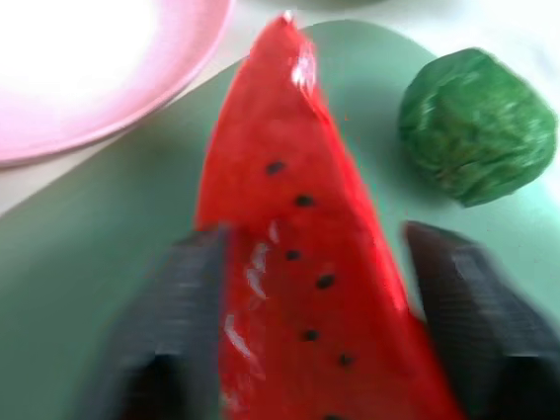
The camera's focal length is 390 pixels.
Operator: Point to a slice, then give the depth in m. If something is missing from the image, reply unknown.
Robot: <301, 219>, 0.094 m
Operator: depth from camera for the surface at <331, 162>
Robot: 0.089 m
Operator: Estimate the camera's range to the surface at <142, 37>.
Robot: 0.177 m
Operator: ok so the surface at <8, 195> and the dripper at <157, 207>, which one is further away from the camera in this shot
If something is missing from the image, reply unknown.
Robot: unknown
